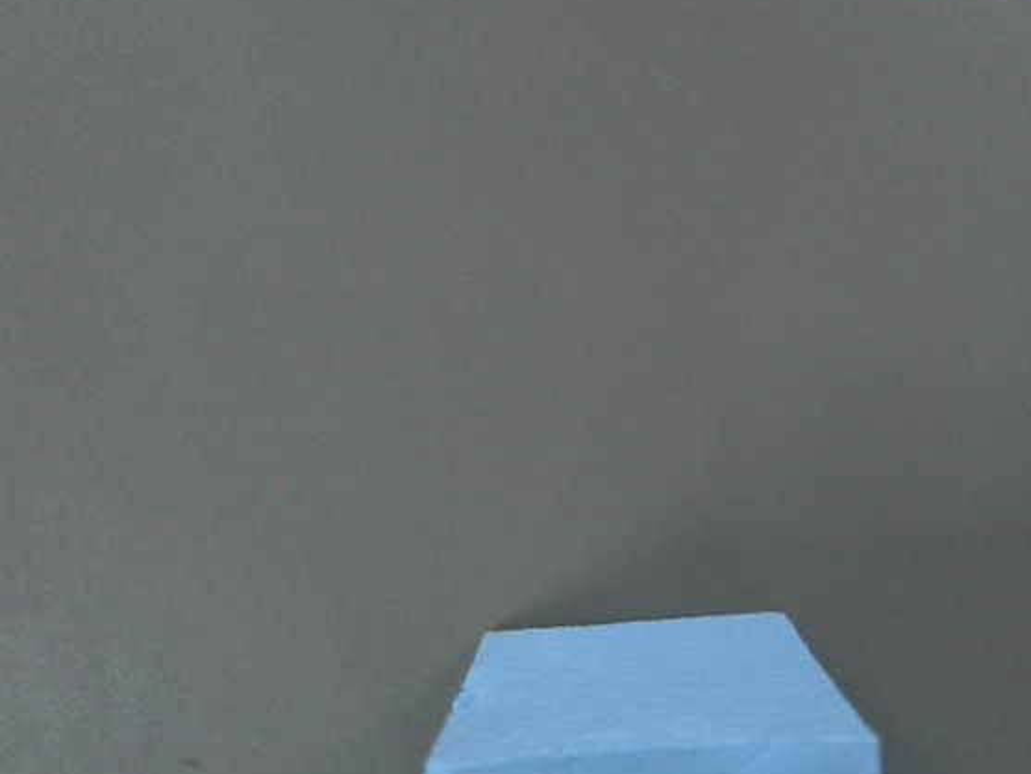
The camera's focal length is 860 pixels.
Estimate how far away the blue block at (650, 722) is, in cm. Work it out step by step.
True size ≈ 5.9 cm
Opposite edges: (448, 722), (861, 722)
Apparent size = 861 - 448 = 413 px
Depth = focal length * true size / apparent size = 860 * 5.9 / 413 = 12.3 cm
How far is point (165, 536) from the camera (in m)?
0.178
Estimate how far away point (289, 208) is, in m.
0.176
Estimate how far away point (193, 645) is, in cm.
17.8
